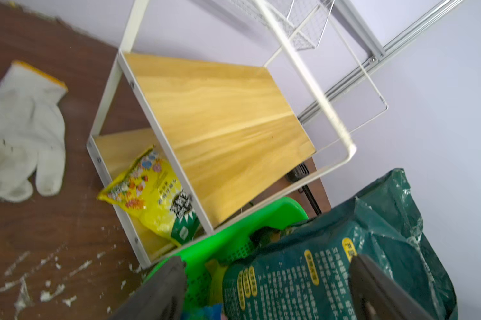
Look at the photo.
Q: On which side of the yellow-and-green fertilizer bag at (147, 191) does the gripper appear in the picture, right or left?
A: right
Q: quick one: does the yellow-and-green fertilizer bag at (147, 191) move right or left to get to the green basket at (269, 217)?
A: right
